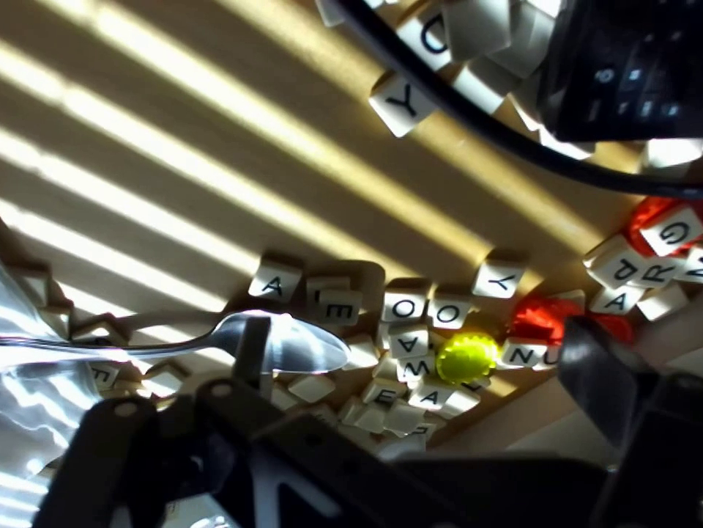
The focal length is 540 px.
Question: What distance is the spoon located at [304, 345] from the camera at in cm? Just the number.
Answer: 24.2

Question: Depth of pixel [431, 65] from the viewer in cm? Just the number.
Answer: 17.8

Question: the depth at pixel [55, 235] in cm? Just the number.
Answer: 21.1

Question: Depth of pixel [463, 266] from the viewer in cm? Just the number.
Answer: 23.9

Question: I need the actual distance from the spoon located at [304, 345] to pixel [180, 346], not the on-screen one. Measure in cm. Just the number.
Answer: 5.8

